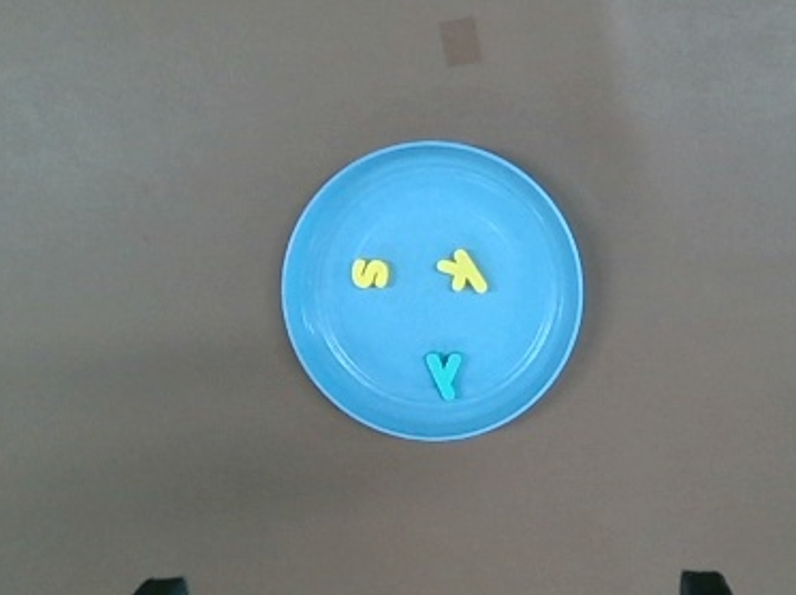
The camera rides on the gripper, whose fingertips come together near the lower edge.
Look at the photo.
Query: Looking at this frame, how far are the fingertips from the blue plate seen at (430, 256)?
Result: Straight-line range from the fingertips to the blue plate seen at (430, 256): 401 mm.
